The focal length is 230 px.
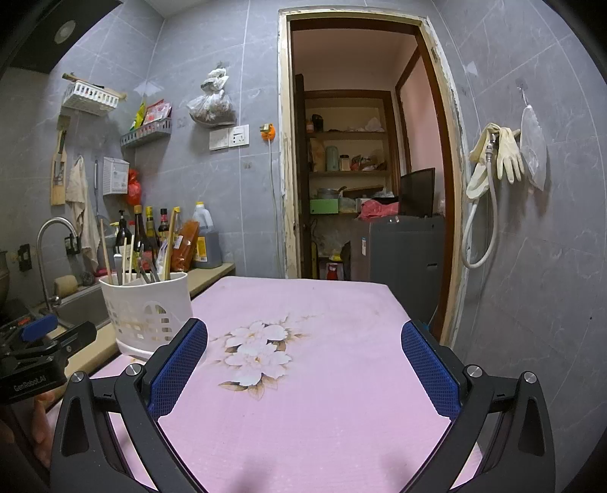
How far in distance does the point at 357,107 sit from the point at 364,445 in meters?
2.464

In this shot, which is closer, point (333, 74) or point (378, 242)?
point (378, 242)

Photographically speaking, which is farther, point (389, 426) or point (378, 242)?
point (378, 242)

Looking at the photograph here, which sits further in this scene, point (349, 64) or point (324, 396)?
point (349, 64)

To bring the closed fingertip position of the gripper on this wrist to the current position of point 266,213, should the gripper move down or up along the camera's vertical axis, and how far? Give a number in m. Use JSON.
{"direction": "up", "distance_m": 0.188}

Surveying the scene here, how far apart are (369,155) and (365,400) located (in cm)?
219.0

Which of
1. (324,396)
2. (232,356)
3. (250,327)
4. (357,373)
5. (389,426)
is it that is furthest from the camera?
(250,327)

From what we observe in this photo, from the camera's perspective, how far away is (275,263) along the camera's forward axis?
900 mm

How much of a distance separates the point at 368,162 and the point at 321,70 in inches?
42.07

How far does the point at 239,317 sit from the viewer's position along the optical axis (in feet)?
1.446

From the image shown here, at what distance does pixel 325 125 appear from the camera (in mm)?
1999

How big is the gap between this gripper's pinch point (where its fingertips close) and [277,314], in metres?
0.330

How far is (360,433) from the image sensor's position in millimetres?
170

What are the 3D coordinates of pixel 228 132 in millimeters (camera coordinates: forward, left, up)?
(808, 289, 479)

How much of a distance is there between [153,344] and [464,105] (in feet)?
4.129

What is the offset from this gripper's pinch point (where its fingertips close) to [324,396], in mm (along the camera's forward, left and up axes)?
(101, -25, -126)

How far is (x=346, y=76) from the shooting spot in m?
1.755

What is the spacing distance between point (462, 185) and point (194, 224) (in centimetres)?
106.8

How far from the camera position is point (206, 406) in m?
0.206

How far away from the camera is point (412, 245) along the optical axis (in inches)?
46.82

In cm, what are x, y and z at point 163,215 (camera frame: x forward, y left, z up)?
(85.0, 57.8, 15.9)

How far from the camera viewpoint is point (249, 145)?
2.689ft

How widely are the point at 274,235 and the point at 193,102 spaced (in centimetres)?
64.2

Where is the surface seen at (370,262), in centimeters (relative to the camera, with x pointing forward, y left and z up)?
(121.1, -36.8, -4.7)

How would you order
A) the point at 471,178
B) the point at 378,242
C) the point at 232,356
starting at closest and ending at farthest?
the point at 232,356
the point at 471,178
the point at 378,242

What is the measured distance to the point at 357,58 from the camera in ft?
5.076

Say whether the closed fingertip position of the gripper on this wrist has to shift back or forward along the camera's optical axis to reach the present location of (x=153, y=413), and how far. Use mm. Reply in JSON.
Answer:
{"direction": "back", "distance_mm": 77}
